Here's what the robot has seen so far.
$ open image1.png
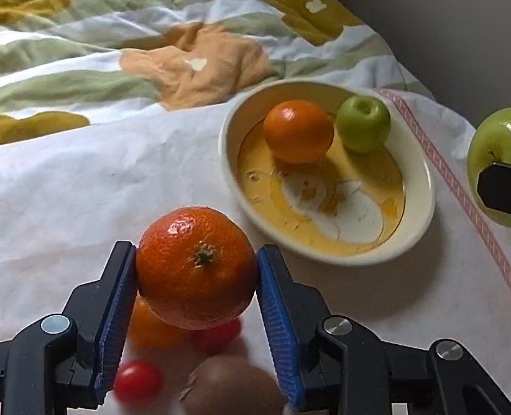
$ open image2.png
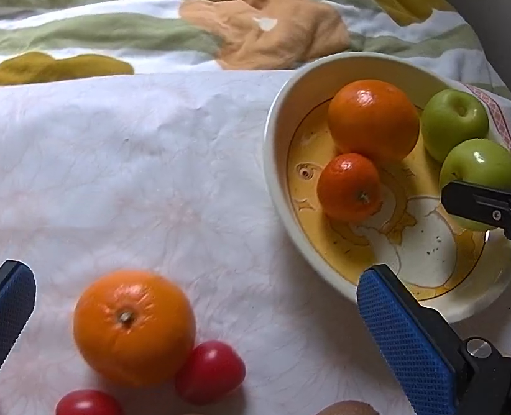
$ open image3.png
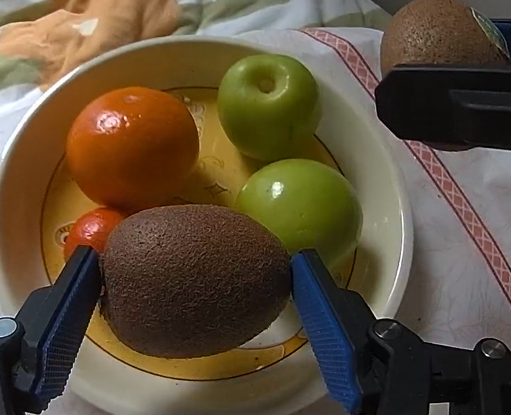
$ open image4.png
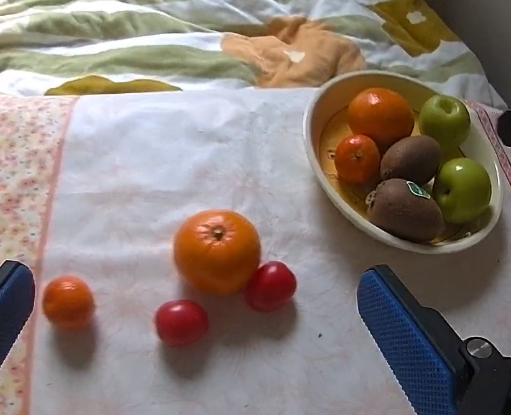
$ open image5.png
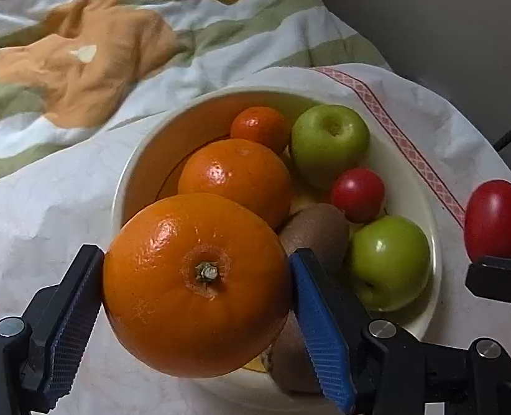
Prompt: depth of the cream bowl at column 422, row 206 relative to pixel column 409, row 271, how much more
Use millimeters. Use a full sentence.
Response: The extra depth of the cream bowl at column 422, row 206 over pixel column 409, row 271 is 48mm.

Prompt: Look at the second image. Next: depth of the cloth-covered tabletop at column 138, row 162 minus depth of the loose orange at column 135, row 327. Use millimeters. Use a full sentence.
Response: Measured from the camera, the cloth-covered tabletop at column 138, row 162 sits behind the loose orange at column 135, row 327 by 82mm.

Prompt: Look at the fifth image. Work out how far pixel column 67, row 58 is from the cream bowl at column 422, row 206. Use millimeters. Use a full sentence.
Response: The Euclidean distance from pixel column 67, row 58 to the cream bowl at column 422, row 206 measures 492mm.

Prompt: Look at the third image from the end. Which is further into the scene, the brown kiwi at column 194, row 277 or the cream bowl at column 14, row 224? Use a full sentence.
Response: When the brown kiwi at column 194, row 277 and the cream bowl at column 14, row 224 are compared by camera distance, the farther is the cream bowl.

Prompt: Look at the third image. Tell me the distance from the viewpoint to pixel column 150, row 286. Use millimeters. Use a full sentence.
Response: Along the camera's viewing axis, pixel column 150, row 286 is 101mm out.

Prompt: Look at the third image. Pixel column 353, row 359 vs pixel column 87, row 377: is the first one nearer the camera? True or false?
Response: True

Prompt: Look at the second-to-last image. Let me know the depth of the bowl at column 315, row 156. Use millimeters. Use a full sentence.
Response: The depth of the bowl at column 315, row 156 is 306mm.

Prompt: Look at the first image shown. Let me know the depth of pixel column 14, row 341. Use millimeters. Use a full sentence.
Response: The depth of pixel column 14, row 341 is 67mm.

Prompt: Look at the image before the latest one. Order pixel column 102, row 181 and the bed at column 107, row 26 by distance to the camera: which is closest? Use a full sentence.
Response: For pixel column 102, row 181 versus the bed at column 107, row 26, closer to the camera is pixel column 102, row 181.

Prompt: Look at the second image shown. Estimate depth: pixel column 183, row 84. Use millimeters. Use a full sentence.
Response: From where the picture was taken, pixel column 183, row 84 is about 276mm away.

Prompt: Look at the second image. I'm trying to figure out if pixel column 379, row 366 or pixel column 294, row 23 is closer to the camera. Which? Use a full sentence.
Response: Checking pixel column 379, row 366 against pixel column 294, row 23, the one with less depth is pixel column 379, row 366.

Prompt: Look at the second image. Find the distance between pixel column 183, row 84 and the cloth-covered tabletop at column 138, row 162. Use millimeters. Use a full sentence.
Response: The direct distance between pixel column 183, row 84 and the cloth-covered tabletop at column 138, row 162 works out to 80mm.

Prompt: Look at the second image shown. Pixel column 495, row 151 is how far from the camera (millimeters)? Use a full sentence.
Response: Along the camera's viewing axis, pixel column 495, row 151 is 195mm out.

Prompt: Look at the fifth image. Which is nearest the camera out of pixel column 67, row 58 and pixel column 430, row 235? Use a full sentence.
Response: Measured from the camera, the closer of pixel column 67, row 58 and pixel column 430, row 235 is pixel column 430, row 235.

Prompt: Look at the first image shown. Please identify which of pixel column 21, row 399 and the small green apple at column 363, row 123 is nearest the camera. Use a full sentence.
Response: Comparing pixel column 21, row 399 and the small green apple at column 363, row 123, the smaller distance from the camera belongs to pixel column 21, row 399.

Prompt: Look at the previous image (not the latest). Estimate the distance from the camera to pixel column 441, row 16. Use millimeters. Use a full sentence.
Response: The camera's distance to pixel column 441, row 16 comes out to 1069mm.

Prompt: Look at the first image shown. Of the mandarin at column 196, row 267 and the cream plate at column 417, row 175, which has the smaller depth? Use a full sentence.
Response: Depth-wise, of the mandarin at column 196, row 267 and the cream plate at column 417, row 175, the nearer is the mandarin.

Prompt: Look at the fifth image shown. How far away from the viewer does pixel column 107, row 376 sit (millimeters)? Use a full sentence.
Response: The photo places pixel column 107, row 376 at a depth of 177mm.

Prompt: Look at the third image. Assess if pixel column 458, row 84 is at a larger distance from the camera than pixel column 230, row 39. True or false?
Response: False

